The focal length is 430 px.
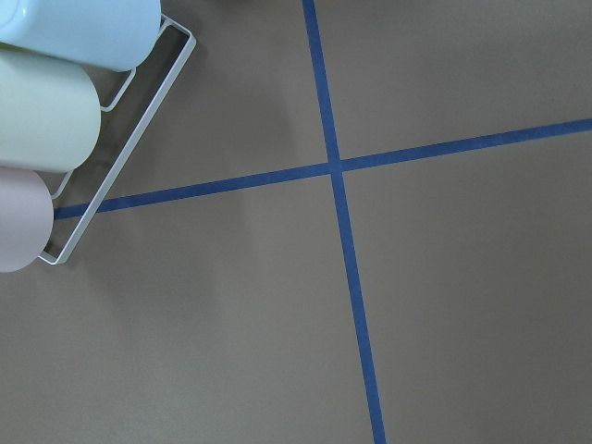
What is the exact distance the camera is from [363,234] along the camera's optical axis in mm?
361

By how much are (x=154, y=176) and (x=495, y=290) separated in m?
0.303

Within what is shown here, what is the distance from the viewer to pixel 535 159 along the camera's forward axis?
1.162 ft

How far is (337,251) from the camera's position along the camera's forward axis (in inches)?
14.25

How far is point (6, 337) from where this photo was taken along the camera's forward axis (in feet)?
1.230

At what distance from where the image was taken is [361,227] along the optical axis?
1.184 feet

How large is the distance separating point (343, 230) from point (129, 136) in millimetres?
199

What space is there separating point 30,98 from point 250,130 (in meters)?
0.165

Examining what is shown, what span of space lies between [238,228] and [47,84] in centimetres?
17.2

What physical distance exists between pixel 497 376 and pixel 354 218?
0.177 meters

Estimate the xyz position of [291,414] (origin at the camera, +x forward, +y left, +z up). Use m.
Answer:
(0.365, 0.004, -0.162)

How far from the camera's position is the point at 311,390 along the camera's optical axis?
36.4 centimetres

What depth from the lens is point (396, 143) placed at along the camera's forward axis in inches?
14.13

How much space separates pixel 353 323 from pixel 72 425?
0.855 feet

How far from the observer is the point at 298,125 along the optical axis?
0.362m

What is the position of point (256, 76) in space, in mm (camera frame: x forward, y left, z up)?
(363, 34, 125)

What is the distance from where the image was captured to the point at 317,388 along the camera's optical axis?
0.364m

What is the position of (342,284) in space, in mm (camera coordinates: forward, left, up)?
(362, -39, -50)
